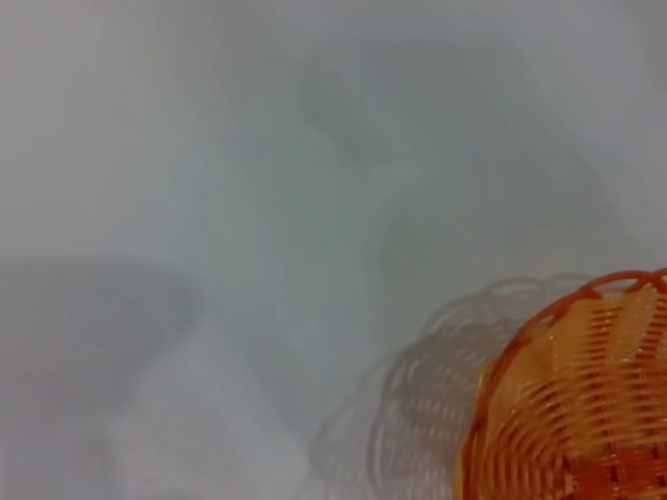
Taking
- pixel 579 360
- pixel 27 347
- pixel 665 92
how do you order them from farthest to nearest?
pixel 665 92
pixel 579 360
pixel 27 347

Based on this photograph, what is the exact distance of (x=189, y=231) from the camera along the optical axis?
23.7 centimetres

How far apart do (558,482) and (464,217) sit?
0.11m

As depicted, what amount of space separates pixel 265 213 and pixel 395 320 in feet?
0.22

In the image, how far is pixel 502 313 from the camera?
0.27 m

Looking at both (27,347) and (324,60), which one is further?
(324,60)

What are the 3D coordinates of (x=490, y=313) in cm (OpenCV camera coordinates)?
(6.9, 2.5, 26.8)

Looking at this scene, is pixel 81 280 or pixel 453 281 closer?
pixel 81 280

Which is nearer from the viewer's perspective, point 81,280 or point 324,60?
point 81,280

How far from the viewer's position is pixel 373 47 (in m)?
0.28

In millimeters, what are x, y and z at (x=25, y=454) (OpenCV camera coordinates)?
(-95, 64, 202)

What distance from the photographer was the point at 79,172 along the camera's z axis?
0.759ft

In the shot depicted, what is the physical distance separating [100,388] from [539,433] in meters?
0.16

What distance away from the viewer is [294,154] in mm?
257

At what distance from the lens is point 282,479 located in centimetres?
22.3

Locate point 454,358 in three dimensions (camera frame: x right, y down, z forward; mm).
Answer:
(52, 43, 257)

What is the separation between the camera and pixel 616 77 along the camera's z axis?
0.33m

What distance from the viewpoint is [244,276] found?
0.785 feet

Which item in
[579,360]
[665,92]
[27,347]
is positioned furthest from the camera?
[665,92]

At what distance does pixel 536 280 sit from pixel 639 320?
0.141ft

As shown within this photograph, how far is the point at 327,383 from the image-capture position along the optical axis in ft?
0.78

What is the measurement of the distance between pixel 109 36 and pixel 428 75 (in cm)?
13.6

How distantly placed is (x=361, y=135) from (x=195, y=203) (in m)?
0.08
